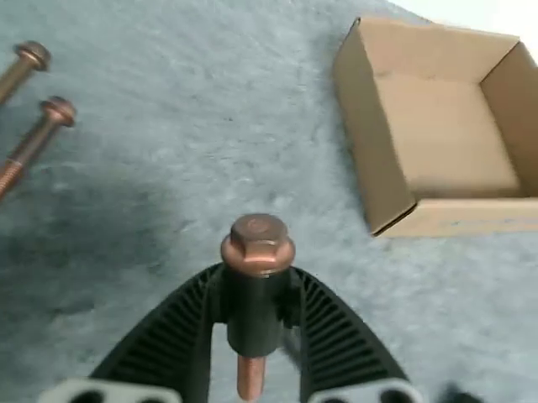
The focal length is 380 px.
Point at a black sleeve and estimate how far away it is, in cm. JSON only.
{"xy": [254, 322], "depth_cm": 11.2}
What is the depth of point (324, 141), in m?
0.28
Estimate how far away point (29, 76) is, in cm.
24.0
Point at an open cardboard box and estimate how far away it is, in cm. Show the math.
Location: (437, 126)
Endpoints: (435, 25), (435, 236)
Span in pixels = 236 − 25 = 211 px
Physical span ≈ 16.3 cm
Distance = focal length × physical span / span in pixels = 380 × 16.3 / 211 = 29.4 cm
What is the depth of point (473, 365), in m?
0.24
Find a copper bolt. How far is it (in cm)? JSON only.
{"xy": [258, 243], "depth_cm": 10.0}
